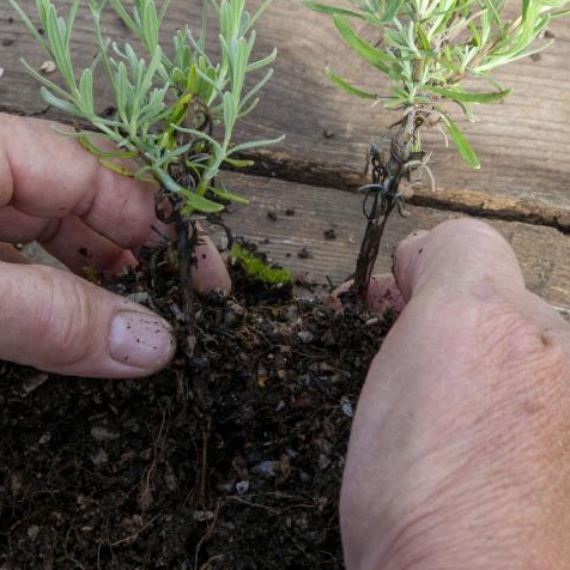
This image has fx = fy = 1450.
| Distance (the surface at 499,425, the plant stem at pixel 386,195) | 8 cm. |
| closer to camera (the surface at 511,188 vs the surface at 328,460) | The surface at 328,460. |
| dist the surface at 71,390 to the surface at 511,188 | 17 cm. |
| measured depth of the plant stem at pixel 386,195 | 44 cm. |
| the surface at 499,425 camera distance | 39 cm. |
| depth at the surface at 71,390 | 45 cm. |
